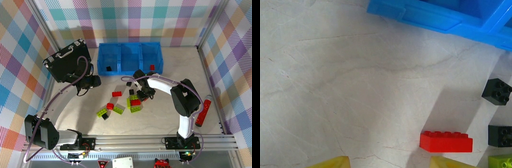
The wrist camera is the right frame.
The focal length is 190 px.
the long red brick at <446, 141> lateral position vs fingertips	right by 7.5 centimetres
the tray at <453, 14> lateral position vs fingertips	right by 7.8 centimetres
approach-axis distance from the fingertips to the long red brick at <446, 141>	12.2 centimetres
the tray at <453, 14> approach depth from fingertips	17.8 centimetres
